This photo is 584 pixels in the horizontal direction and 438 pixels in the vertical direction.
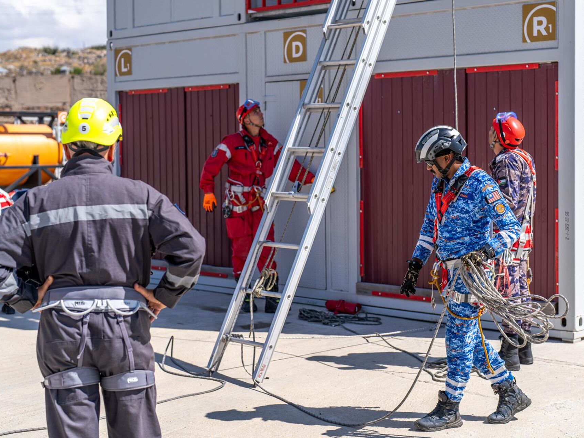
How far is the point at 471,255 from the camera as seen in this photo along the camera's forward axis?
16.7 feet

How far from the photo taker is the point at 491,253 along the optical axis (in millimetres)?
5004

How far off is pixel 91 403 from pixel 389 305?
5337mm

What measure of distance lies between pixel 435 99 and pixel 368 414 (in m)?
3.67

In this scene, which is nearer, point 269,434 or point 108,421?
point 108,421

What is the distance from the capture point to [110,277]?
3580 millimetres

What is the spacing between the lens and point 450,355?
5189 millimetres

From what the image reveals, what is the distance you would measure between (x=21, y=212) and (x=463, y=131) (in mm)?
5321

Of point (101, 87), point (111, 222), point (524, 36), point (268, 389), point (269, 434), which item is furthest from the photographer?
point (101, 87)

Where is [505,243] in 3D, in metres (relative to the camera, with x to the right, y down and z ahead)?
(1.27, 0.14, 4.99)

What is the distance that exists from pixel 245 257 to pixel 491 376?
422cm

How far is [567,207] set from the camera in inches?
288

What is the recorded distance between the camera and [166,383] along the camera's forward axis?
20.8ft

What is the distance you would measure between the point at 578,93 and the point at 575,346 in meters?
2.18

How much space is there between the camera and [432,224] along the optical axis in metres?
5.56

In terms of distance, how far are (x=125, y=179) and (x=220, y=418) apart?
7.66 feet

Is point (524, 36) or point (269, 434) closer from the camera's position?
point (269, 434)

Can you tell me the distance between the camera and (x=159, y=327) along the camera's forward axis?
8.38 meters

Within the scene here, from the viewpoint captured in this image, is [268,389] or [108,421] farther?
[268,389]

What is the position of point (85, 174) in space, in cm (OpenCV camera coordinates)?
(-90, -19, 363)

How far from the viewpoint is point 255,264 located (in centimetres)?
671

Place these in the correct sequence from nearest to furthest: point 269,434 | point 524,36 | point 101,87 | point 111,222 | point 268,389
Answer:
point 111,222
point 269,434
point 268,389
point 524,36
point 101,87

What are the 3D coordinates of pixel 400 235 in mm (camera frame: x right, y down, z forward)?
(1091, 171, 8492)
